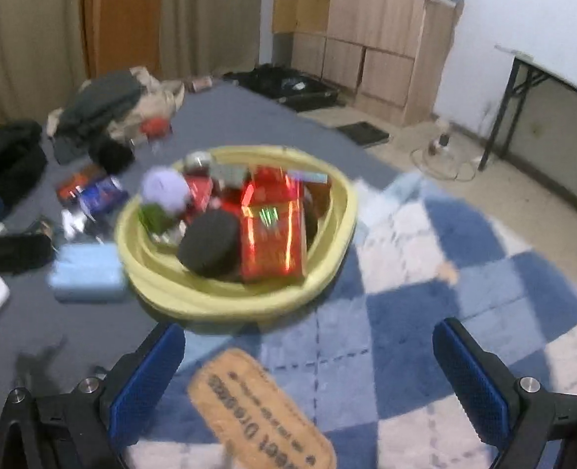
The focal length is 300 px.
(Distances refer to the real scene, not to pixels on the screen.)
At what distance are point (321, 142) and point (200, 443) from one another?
0.465 m

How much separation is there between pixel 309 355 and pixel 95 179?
41.5cm

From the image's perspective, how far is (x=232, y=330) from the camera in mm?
258

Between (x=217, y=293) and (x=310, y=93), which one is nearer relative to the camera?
(x=217, y=293)

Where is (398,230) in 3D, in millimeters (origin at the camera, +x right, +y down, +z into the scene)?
(125, -4, 340)

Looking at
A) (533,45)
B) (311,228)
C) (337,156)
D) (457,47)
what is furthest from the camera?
(457,47)

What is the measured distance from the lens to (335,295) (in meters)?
0.284

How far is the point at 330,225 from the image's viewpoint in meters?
0.327

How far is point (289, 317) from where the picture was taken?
26.8 centimetres

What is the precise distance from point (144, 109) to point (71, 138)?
0.175 meters

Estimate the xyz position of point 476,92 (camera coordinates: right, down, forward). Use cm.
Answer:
(134.5, -102.9, 178.8)

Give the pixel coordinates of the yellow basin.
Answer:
(235, 291)

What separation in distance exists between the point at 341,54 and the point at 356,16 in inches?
14.09

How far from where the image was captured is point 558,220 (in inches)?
53.04

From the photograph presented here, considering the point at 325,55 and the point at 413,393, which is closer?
the point at 413,393

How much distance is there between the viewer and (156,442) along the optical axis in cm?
18.5

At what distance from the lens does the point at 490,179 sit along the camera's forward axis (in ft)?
5.176

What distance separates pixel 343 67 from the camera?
2171 millimetres
